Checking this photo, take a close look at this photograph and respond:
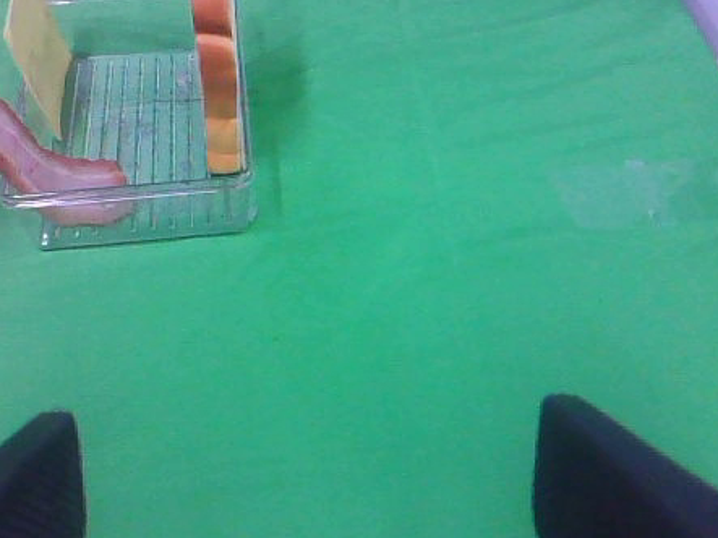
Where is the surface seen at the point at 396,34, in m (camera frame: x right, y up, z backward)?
(0.026, 0.166, -0.574)

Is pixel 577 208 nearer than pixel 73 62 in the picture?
Yes

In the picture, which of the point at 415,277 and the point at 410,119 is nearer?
the point at 415,277

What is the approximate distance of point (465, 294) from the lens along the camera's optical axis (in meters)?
0.435

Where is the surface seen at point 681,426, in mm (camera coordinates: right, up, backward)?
(148, -73, -392)

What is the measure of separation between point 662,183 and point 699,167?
0.028 meters

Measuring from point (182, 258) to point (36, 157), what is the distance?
98 mm

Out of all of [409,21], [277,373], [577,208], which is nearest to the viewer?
[277,373]

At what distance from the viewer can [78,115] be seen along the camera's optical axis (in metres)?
0.513

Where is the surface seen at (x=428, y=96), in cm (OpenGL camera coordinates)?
(4.5, 11.3, -53.3)

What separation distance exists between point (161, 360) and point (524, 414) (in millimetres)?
179

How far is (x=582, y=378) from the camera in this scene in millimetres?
406

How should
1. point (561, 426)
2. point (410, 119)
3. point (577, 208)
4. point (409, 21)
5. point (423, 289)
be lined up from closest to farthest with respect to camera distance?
point (561, 426) → point (423, 289) → point (577, 208) → point (410, 119) → point (409, 21)

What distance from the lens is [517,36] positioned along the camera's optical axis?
0.574m

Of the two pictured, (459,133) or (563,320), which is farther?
(459,133)

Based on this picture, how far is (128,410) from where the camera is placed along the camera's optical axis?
1.265ft

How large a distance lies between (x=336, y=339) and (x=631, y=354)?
146 millimetres

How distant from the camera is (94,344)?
40.8cm

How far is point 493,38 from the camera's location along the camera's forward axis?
1.882 feet

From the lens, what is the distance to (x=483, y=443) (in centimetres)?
38.3

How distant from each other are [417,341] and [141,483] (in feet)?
0.494

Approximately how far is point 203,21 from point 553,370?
245mm

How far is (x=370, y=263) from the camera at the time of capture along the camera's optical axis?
446 millimetres
